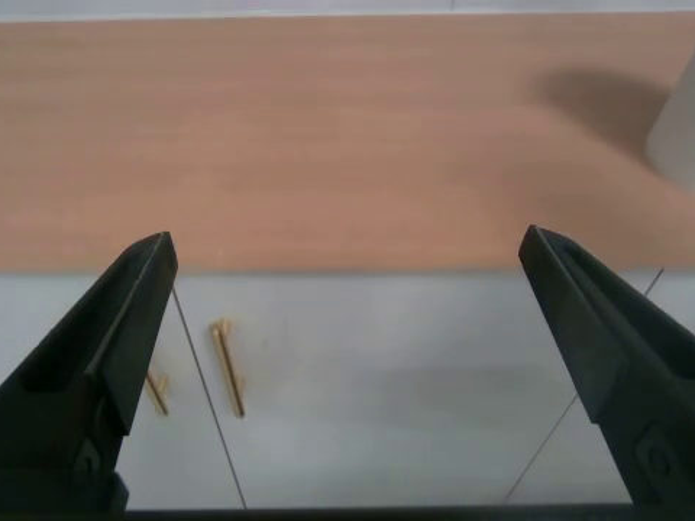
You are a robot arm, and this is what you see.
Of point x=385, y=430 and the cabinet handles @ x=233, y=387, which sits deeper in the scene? Point x=385, y=430 is farther.
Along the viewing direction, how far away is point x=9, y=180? Somewhere near 0.406 metres.
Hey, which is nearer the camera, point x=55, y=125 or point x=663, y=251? Closer: point x=663, y=251
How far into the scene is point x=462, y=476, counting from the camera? 0.749 metres or so.
